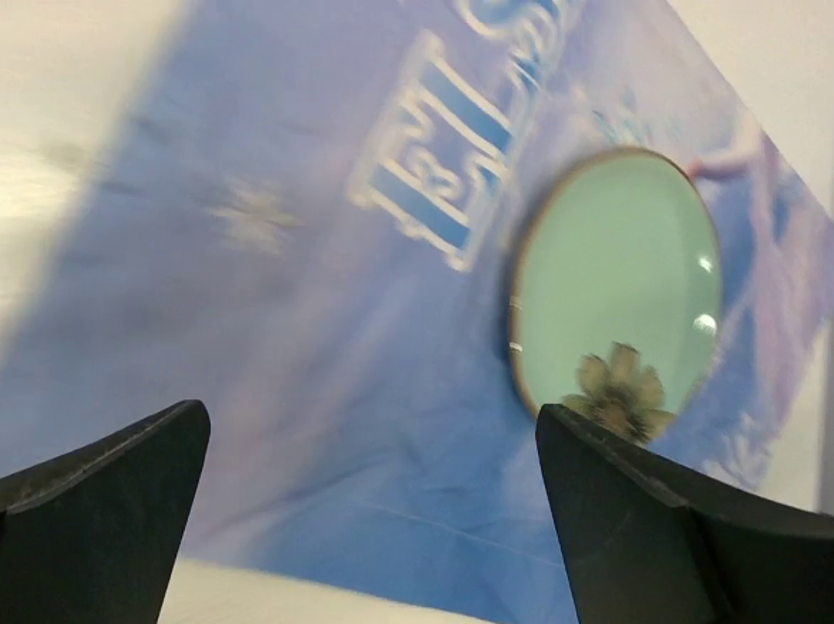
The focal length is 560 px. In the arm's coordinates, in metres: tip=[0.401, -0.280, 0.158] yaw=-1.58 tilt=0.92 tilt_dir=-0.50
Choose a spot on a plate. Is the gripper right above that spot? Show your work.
Plate: at (615, 304)
Spot straight below the gripper: (238, 361)
Gap right in the picture ~ 0.250 m
Gap up in the picture ~ 0.023 m
Picture right, in the arm's axes = (cos(yaw), sin(yaw)) = (cos(-1.58), sin(-1.58)) = (-0.009, -1.000)
Picture up, in the arm's axes = (-sin(yaw), cos(yaw)) = (1.000, -0.009)
Move = gap right * picture right + gap up * picture up = 0.250 * (-0.009, -1.000) + 0.023 * (1.000, -0.009) = (0.021, -0.250) m
Target = tip + move = (0.401, -0.280) + (0.021, -0.250) = (0.422, -0.530) m
Length of the move = sqrt(0.021**2 + (-0.250)**2) = 0.251 m
Lined up (within 0.02 m)? 0.251 >= 0.02, so no
